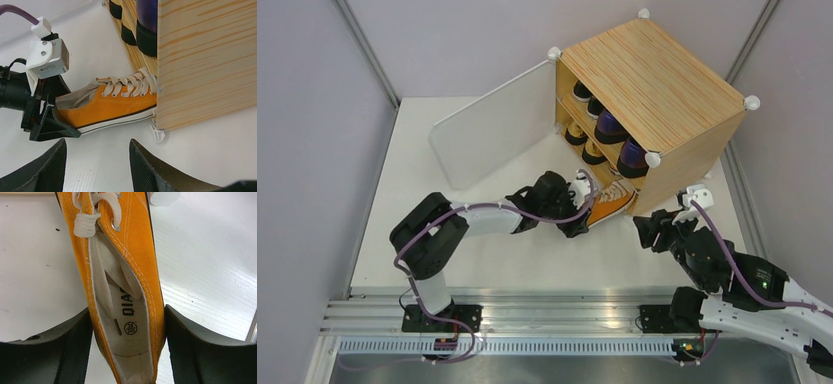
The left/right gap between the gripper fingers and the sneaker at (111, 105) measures 0.023 metres right.
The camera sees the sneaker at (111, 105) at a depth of 0.357 metres.
